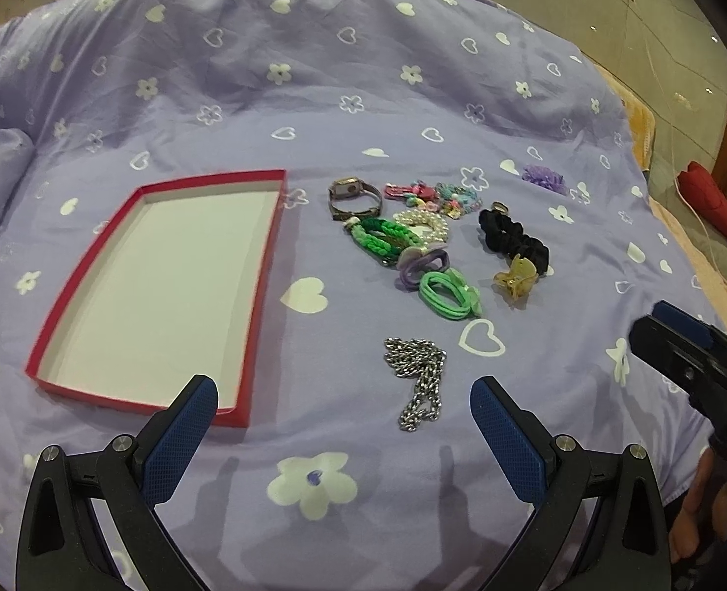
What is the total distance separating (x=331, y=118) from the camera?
1.432ft

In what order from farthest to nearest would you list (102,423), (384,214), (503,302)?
(384,214) → (503,302) → (102,423)

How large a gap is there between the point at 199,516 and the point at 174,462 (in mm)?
76

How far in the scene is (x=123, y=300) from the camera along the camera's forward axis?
0.714 ft

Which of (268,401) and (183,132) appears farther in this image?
(183,132)

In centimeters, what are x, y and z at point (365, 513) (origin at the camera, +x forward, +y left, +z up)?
(11.7, -0.3, -10.3)

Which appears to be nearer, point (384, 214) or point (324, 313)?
point (324, 313)

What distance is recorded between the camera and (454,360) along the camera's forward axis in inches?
7.95

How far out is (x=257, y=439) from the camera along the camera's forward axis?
0.517 ft

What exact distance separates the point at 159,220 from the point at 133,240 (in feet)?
0.138

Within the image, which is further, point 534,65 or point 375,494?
point 534,65

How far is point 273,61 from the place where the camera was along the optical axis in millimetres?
393

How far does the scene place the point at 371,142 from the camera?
413 mm

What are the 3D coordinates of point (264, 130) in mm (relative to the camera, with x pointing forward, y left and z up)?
(404, 150, 256)

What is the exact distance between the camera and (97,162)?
33.2 centimetres

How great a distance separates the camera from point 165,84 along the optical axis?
341mm

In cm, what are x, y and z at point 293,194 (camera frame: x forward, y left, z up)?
(34.1, 8.2, 12.0)

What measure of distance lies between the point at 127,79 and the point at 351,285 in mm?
540

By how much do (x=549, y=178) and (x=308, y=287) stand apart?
16.04 inches

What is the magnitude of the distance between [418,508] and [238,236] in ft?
0.911

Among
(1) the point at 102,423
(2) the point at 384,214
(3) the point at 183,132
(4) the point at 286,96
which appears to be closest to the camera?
(1) the point at 102,423

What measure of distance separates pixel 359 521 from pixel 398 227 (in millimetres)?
234

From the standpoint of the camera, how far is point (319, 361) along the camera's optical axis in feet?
0.647
